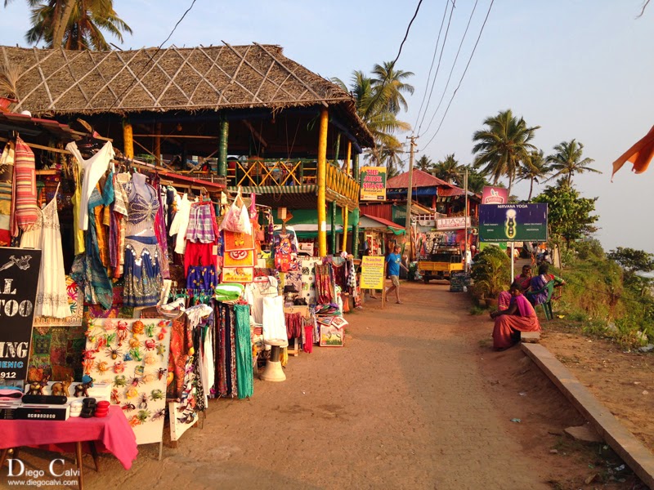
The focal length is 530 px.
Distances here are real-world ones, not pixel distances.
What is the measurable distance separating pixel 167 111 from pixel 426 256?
17635mm

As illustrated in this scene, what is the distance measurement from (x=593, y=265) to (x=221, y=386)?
31.6 metres

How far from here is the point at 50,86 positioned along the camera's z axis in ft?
49.4

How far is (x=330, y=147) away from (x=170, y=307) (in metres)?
14.7

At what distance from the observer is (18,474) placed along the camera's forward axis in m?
4.34

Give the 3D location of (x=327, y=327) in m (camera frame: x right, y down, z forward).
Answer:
(0.01, 1.60, 10.27)

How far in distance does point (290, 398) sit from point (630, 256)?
3845cm

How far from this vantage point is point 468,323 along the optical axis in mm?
13523

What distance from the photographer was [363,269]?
15109mm

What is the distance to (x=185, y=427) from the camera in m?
5.18

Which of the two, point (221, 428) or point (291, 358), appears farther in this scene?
point (291, 358)

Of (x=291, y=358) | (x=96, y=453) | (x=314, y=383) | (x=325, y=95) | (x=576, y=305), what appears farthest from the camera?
(x=576, y=305)

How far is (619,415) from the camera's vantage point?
5.50 meters

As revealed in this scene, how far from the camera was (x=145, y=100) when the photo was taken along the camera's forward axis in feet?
46.8

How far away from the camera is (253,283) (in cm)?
834

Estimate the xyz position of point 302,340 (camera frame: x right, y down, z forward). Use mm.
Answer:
(-437, 1726, 9625)

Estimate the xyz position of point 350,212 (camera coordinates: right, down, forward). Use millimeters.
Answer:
(951, -1318, 21672)

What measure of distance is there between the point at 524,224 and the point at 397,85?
24381 mm

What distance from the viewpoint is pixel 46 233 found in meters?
5.02

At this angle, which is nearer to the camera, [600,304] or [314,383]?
[314,383]

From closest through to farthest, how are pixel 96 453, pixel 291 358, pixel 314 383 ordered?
pixel 96 453 < pixel 314 383 < pixel 291 358

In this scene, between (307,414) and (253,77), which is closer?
(307,414)

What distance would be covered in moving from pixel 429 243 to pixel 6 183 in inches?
1242
